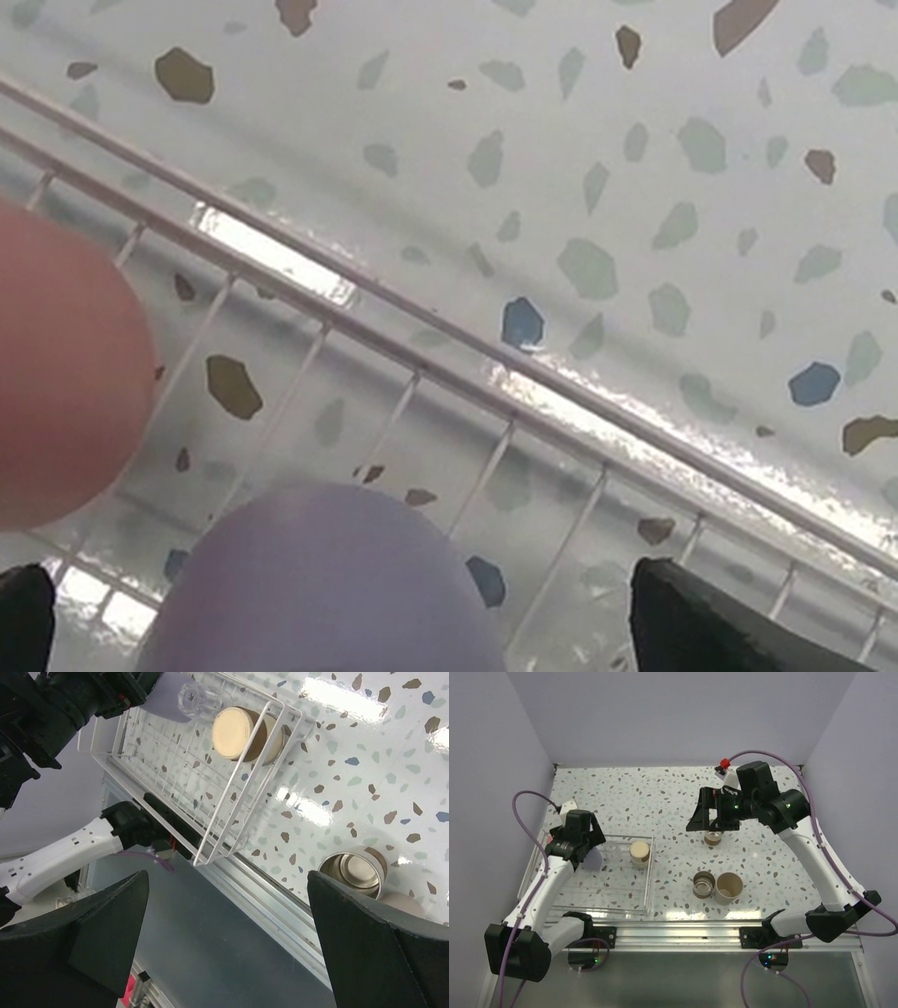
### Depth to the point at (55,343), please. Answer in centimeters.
17.6 centimetres

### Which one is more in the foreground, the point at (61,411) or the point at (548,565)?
The point at (61,411)

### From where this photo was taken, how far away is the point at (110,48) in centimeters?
28.6 centimetres

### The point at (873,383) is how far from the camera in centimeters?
29.4 centimetres

